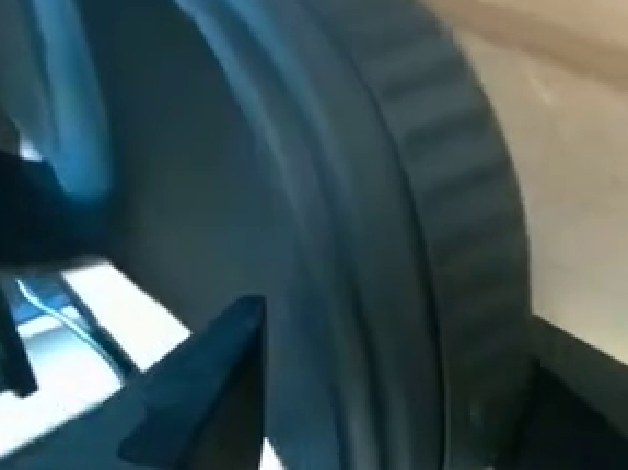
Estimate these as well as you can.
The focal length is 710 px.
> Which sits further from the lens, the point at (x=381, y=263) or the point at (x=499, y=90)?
point at (x=499, y=90)
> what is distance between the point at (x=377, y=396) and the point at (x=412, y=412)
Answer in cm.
0.5
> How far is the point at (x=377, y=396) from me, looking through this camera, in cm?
9.0
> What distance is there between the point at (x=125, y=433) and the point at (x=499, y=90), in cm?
7.4
